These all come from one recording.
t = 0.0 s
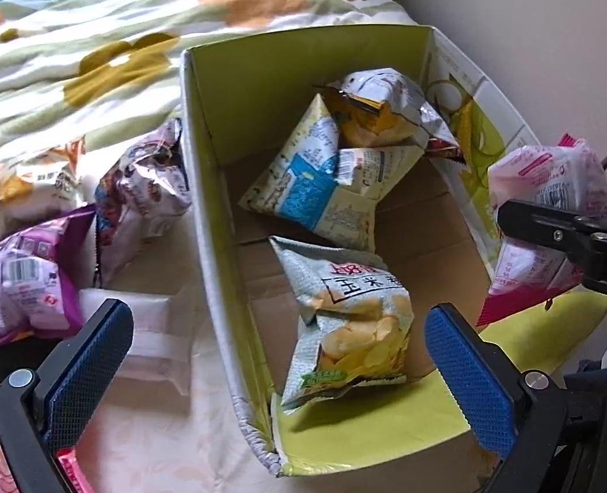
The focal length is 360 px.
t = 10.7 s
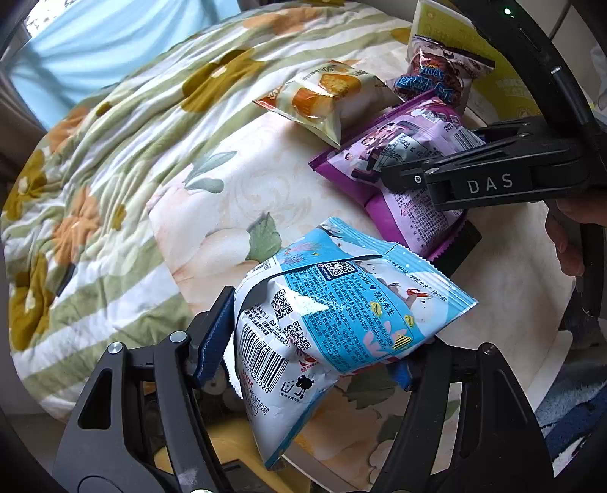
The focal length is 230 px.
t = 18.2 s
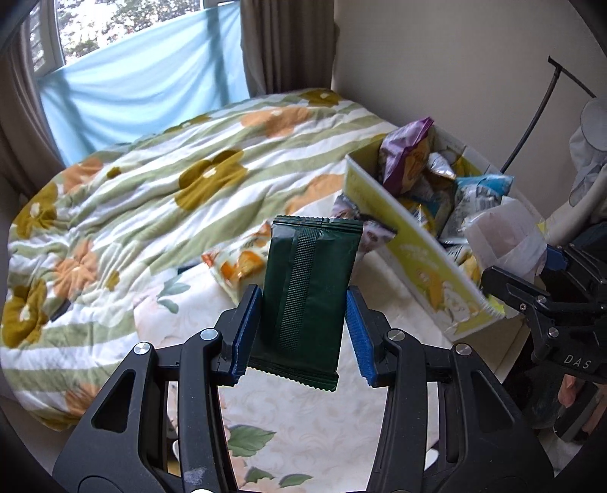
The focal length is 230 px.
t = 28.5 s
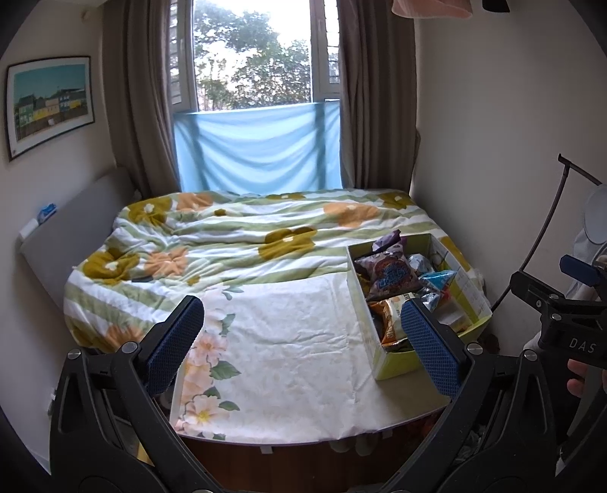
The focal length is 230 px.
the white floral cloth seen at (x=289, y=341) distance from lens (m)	0.508
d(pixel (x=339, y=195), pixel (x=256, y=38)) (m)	1.384
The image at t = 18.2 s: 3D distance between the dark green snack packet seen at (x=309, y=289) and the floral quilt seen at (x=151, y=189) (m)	0.859
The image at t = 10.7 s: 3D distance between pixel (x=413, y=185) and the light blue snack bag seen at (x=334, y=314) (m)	0.111
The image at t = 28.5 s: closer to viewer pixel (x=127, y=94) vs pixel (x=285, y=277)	pixel (x=285, y=277)
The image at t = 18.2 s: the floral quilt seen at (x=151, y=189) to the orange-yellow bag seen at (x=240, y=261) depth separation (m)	0.409
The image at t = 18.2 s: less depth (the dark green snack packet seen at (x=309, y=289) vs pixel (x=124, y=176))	dark green snack packet seen at (x=309, y=289)
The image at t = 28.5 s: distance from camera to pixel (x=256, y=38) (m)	1.273
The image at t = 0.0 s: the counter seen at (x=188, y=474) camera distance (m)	0.235
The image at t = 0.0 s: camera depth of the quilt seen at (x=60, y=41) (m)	0.686
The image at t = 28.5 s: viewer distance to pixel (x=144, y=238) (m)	1.093
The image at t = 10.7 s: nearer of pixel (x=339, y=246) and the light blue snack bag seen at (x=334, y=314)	light blue snack bag seen at (x=334, y=314)
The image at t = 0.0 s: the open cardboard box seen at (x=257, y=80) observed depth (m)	0.303
